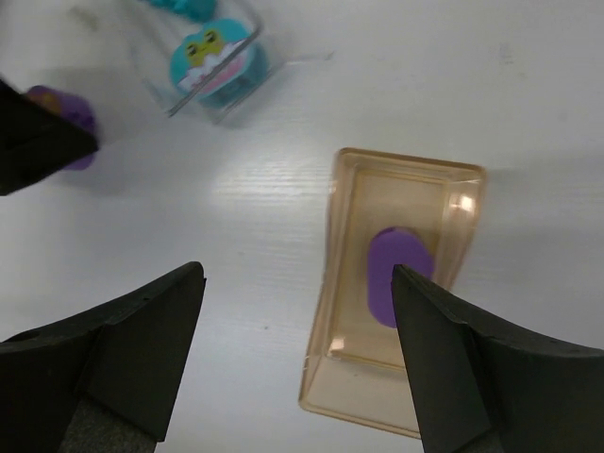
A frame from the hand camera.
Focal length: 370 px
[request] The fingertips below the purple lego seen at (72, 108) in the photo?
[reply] Yes.
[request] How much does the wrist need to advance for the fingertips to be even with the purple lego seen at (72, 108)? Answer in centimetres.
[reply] Something like 17.0 cm.
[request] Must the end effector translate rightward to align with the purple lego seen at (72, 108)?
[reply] No
